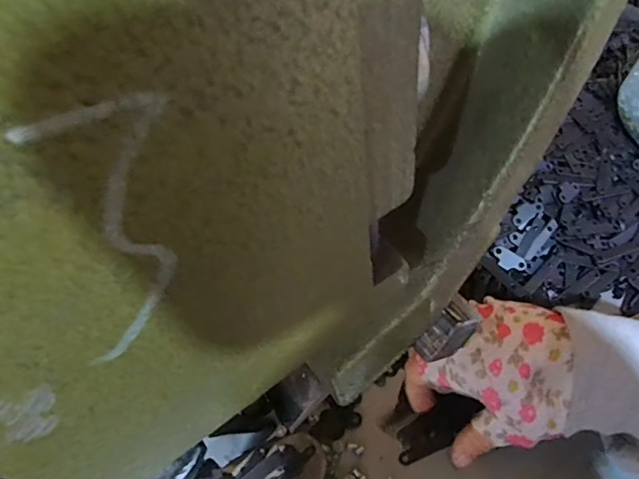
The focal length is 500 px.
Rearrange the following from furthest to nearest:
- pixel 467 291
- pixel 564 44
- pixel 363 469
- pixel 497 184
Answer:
1. pixel 467 291
2. pixel 363 469
3. pixel 497 184
4. pixel 564 44

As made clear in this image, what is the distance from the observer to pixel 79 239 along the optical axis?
6.9 cm

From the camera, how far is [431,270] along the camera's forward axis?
15.6cm

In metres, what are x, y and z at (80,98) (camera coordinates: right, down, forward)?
(-0.025, -0.015, 0.058)

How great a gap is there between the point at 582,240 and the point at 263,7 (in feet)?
1.315

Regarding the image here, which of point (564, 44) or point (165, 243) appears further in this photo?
point (564, 44)

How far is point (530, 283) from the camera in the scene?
0.385 meters

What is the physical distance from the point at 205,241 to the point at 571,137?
460mm

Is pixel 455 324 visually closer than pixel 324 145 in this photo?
No

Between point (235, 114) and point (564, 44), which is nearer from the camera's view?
point (235, 114)

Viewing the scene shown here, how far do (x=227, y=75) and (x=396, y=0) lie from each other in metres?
0.032

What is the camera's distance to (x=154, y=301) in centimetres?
8.6

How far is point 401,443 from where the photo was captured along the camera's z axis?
0.340 meters

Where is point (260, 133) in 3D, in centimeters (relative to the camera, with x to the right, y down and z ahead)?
(-0.8, -1.6, 7.6)

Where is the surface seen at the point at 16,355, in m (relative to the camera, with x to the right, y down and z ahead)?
(-0.041, 0.016, 0.076)

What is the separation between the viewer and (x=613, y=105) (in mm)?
472

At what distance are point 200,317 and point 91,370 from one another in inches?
0.75

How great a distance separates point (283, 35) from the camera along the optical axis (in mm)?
67

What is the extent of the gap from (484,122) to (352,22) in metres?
0.079

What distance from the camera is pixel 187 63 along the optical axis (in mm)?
62

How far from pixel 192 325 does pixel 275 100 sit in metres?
0.046

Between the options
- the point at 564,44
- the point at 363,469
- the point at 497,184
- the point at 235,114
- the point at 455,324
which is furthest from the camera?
the point at 363,469

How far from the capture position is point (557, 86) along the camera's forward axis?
0.123 meters
